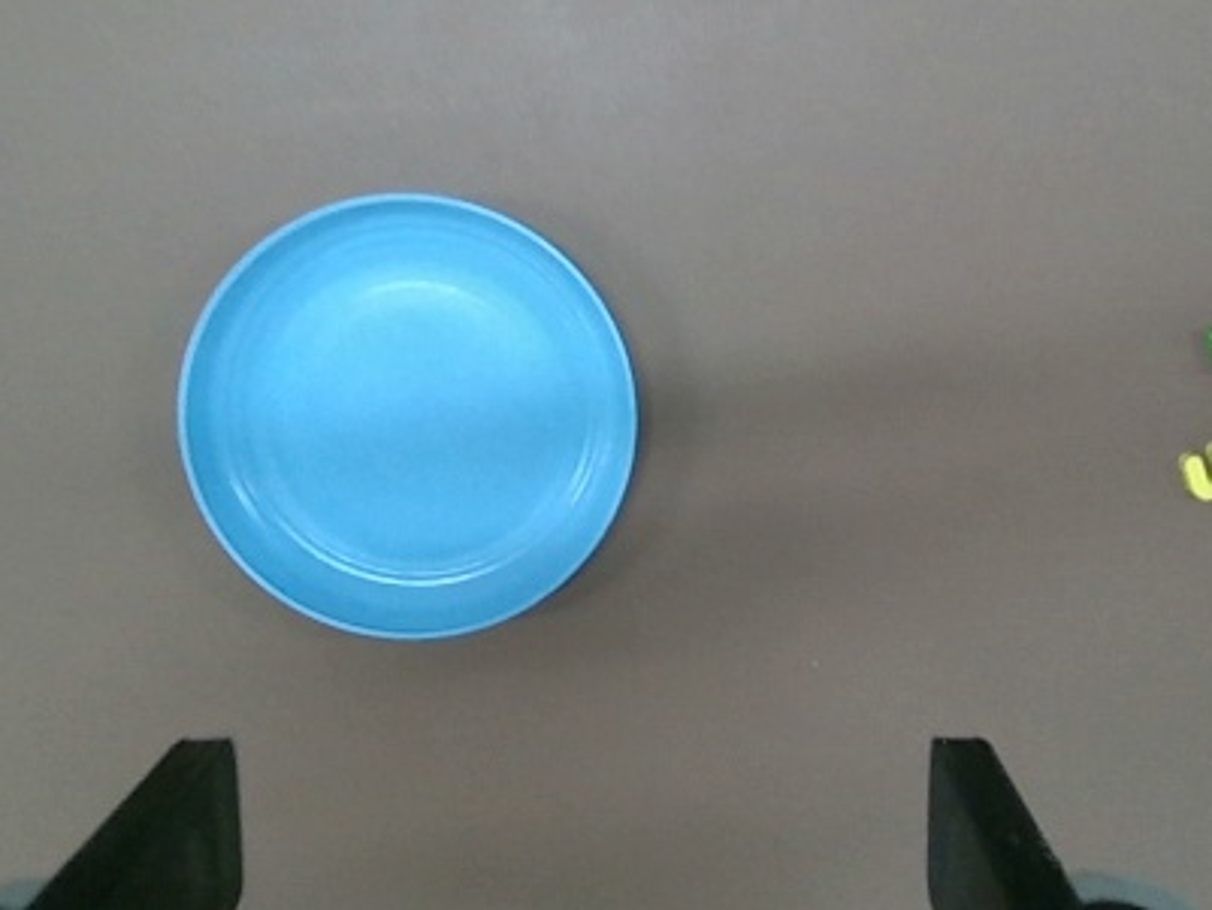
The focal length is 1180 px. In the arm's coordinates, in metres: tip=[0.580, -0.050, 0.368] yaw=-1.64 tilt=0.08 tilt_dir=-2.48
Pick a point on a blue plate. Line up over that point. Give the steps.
Blue plate: pixel (406, 406)
Where the gripper would land: (594, 342)
Offset right in the image ≈ -0.085 m
Offset up in the image ≈ -0.028 m
Image right, in the arm's axes = (cos(yaw), sin(yaw)) = (cos(-1.64), sin(-1.64)) = (-0.069, -0.998)
Image up, in the arm's axes = (-sin(yaw), cos(yaw)) = (0.998, -0.069)
Move = offset right * image right + offset up * image up = -0.085 * (-0.069, -0.998) + (-0.028) * (0.998, -0.069) = (-0.022, 0.087) m
Target = tip + move = (0.580, -0.050) + (-0.022, 0.087) = (0.558, 0.037) m
Length of the move = sqrt((-0.022)^2 + 0.087^2) = 0.090 m
Already lined up (within 0.02 m)? 0.090 >= 0.02, so no
